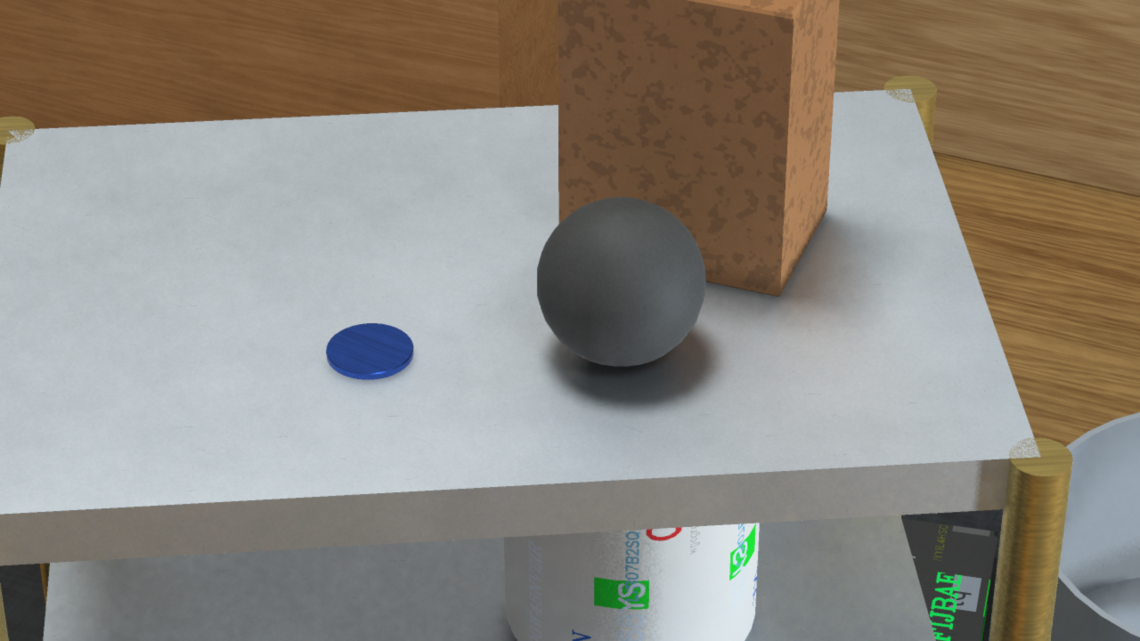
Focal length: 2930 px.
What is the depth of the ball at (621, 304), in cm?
72.8
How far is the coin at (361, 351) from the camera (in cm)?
74.1
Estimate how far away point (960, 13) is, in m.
2.75
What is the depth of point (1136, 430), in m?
1.27
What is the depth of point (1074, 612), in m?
1.17
